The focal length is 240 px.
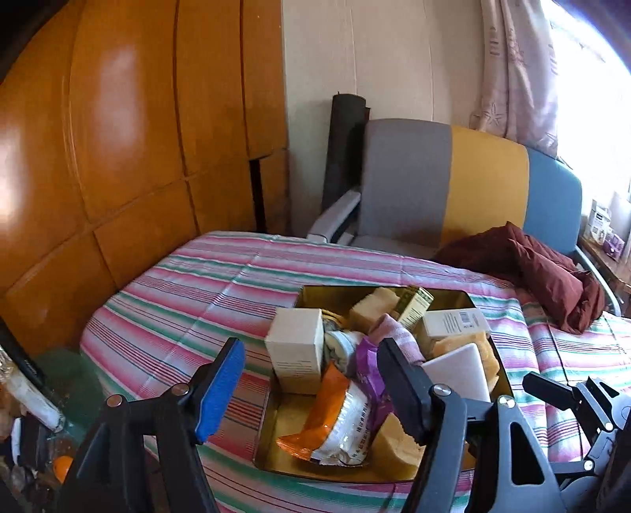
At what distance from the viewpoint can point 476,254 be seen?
1.667 ft

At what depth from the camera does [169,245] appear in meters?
0.65

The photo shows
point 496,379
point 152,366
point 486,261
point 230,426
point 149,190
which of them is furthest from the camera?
point 149,190

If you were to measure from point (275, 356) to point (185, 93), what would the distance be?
78.9 centimetres

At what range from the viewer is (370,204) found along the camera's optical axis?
934 mm

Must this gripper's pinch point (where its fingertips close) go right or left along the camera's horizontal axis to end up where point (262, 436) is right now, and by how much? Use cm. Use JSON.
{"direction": "left", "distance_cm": 4.5}

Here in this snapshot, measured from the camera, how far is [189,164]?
2.096 feet

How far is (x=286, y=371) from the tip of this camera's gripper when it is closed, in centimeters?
11.7

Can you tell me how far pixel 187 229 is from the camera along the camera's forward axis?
0.70 m

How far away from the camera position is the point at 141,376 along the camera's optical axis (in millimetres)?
261

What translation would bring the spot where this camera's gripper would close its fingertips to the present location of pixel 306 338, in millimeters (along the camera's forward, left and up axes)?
(78, 4, -22)

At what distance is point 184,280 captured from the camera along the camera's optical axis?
1.493ft

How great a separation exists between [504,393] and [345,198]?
31.68 inches

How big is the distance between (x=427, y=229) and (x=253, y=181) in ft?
2.46

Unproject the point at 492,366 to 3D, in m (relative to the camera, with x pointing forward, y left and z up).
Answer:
(0.178, -0.180, -0.091)

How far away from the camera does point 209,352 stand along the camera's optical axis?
0.31 metres

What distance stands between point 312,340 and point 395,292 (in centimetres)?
18.7

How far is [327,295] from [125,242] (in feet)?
1.77

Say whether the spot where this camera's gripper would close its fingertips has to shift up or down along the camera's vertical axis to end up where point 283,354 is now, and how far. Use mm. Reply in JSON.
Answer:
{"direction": "down", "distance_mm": 39}

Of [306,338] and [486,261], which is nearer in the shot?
[306,338]

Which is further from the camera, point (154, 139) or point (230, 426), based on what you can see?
point (154, 139)

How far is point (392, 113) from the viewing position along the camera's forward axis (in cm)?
88.9

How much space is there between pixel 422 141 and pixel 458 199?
26.3 centimetres

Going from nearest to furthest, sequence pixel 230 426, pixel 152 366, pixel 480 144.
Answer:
pixel 230 426
pixel 152 366
pixel 480 144

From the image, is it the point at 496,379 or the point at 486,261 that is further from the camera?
the point at 486,261

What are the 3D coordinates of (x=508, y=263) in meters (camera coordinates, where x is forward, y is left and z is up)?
(0.412, -0.442, 0.025)

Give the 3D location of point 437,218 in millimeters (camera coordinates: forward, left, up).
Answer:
(833, -490, 219)
